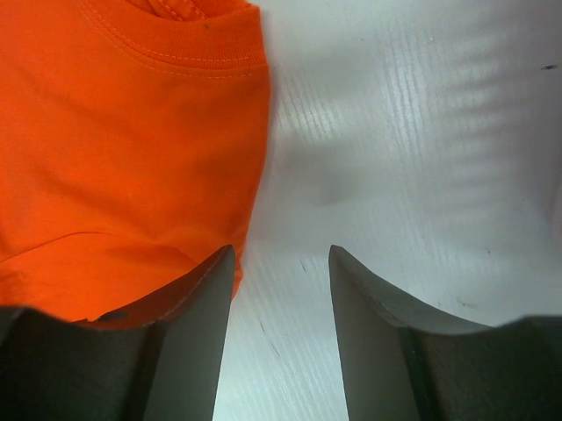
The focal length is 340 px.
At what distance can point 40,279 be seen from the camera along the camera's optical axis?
21.8 centimetres

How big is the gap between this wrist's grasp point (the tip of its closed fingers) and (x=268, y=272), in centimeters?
4.2

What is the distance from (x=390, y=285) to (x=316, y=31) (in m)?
0.12

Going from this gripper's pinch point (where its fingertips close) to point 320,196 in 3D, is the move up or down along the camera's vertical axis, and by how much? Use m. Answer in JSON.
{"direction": "up", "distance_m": 0.027}

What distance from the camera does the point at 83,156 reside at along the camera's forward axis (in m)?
0.18

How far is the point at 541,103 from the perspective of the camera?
0.462 ft

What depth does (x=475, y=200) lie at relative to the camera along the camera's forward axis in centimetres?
15.7

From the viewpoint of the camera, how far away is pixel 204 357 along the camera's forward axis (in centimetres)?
9.6

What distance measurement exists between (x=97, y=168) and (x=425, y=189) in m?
0.17

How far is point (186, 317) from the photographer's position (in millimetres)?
79

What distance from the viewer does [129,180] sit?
0.602ft

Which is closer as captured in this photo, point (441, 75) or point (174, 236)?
point (441, 75)

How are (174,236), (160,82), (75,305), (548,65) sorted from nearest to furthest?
(548,65), (160,82), (174,236), (75,305)

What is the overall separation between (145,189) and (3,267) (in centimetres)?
11.6

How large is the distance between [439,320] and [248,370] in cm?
16.8

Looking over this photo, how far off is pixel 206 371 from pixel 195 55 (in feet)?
0.43

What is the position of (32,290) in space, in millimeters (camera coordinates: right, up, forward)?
(-163, -49, 221)

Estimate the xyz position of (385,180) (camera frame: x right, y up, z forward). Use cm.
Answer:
(4.9, 1.7, 16.2)

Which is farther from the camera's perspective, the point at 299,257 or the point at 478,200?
the point at 299,257

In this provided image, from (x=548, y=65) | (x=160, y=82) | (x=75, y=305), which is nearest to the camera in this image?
(x=548, y=65)

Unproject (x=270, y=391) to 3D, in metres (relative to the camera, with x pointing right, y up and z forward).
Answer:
(-0.008, -0.110, 0.213)

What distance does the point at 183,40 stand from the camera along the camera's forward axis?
0.500 feet

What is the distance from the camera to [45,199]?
197 millimetres

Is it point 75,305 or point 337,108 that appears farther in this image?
point 75,305

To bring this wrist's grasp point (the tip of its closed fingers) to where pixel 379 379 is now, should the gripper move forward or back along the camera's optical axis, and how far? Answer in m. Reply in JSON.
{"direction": "back", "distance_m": 0.078}

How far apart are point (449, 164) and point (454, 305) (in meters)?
0.07

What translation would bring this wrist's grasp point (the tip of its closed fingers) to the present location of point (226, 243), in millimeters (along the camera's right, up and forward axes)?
(-27, 3, 29)
